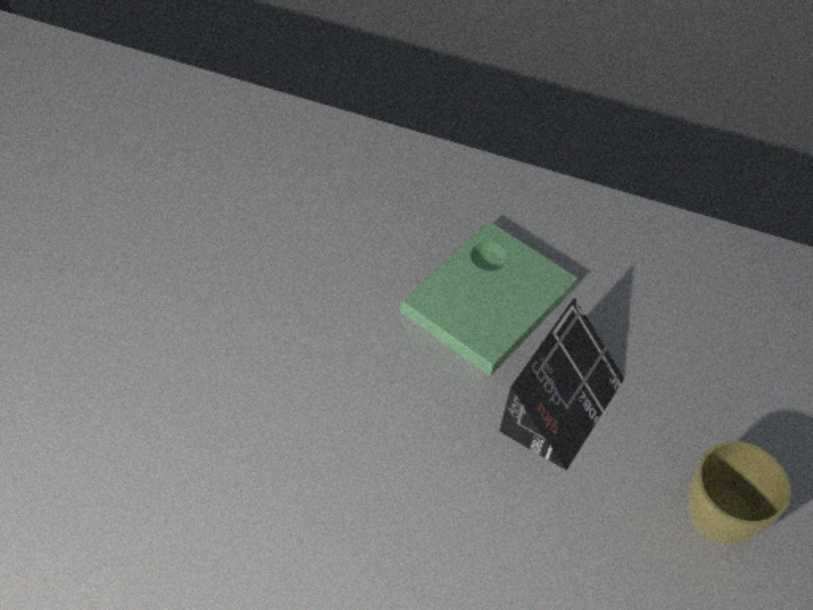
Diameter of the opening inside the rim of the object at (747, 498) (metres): 0.051
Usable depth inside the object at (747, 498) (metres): 0.042
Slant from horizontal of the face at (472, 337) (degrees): 1
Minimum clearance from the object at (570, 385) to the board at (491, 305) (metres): 0.020
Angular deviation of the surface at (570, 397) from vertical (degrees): 43
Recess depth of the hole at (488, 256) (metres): 0.010
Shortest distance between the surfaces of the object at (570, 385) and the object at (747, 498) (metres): 0.073
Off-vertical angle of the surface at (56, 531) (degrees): 90
